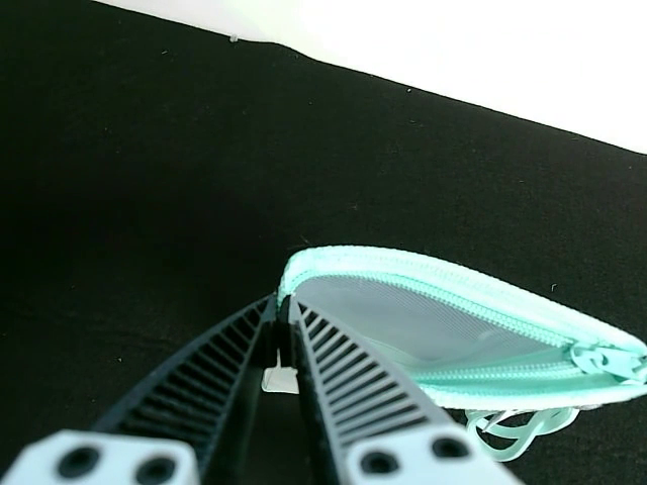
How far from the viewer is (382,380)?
0.091 meters

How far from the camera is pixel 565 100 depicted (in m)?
0.357

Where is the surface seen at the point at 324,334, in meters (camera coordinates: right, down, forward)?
(0.002, 0.023, 0.109)

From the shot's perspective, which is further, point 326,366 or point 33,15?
point 33,15

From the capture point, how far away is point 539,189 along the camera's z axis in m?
0.344

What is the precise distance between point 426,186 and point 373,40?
4.58 inches

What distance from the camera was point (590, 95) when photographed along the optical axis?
360mm

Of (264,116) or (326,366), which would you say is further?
(264,116)

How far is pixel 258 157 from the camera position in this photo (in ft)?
1.042

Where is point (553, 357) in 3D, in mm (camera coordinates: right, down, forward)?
(83, 42, 160)

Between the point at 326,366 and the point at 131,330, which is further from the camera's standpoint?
the point at 131,330

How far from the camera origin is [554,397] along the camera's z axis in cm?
15.5

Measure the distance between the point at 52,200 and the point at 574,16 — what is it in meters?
0.406

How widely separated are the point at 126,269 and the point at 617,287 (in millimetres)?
343

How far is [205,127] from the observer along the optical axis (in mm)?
317

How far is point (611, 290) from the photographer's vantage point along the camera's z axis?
1.102 feet

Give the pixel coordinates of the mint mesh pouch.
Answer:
(445, 323)

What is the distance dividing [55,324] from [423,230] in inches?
9.58
